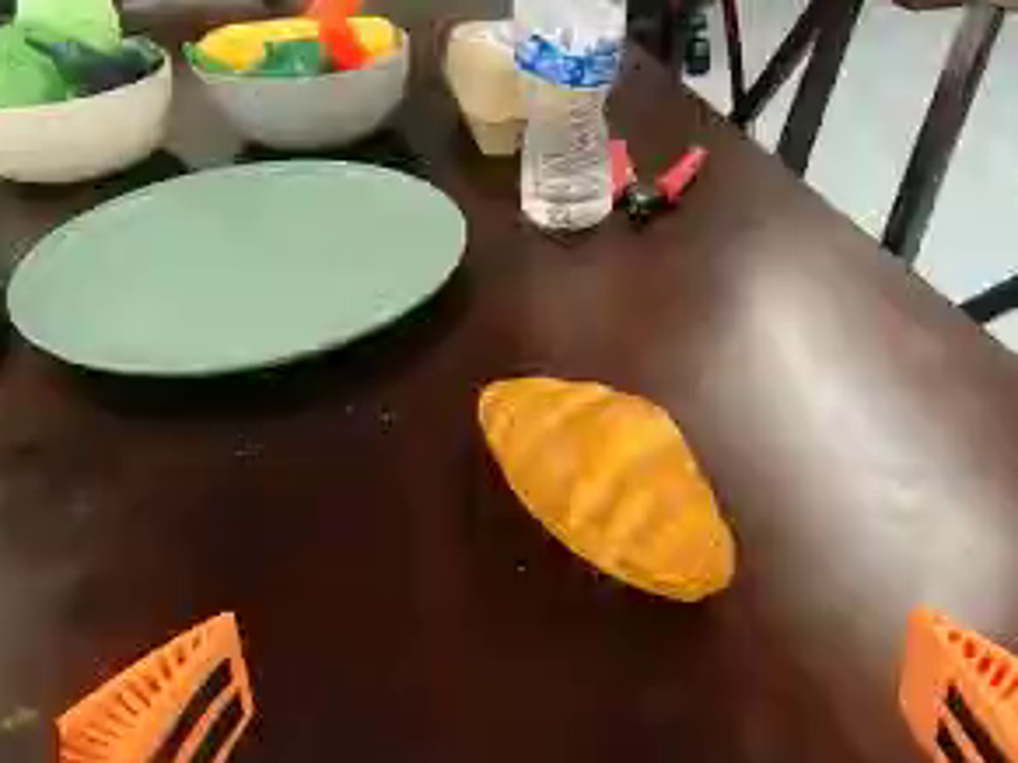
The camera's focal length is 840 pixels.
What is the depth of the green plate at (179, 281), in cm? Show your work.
Real span ≈ 25.2 cm
Edges: (15, 318), (462, 218)
Apparent span = √((462 − 15)² + (318 − 218)²) = 458 px
Depth = focal length × real span / apparent span = 840 × 25.2 / 458 = 46.2 cm
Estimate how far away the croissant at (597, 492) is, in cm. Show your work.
Real span ≈ 6.1 cm
Edges: (546, 527), (680, 437)
Apparent span = √((680 − 546)² + (527 − 437)²) = 161 px
Depth = focal length × real span / apparent span = 840 × 6.1 / 161 = 31.8 cm
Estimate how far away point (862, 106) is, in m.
2.934
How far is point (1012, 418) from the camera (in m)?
0.390
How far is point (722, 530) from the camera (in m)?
0.300
